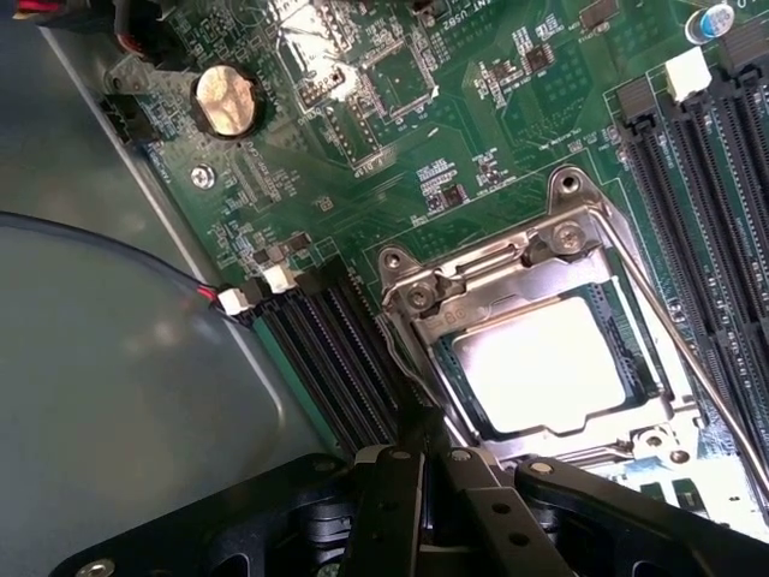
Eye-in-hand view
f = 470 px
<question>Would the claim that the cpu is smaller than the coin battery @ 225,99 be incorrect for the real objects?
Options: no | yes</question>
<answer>yes</answer>
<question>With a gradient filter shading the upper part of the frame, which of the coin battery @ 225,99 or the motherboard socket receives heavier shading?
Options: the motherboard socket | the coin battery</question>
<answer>the coin battery</answer>
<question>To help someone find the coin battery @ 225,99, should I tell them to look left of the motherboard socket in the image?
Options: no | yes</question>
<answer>yes</answer>
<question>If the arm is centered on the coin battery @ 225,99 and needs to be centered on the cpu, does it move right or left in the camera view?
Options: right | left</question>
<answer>right</answer>
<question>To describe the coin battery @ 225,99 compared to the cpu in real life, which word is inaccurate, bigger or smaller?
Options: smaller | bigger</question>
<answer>bigger</answer>
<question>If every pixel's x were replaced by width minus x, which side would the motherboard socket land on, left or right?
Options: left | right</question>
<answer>left</answer>
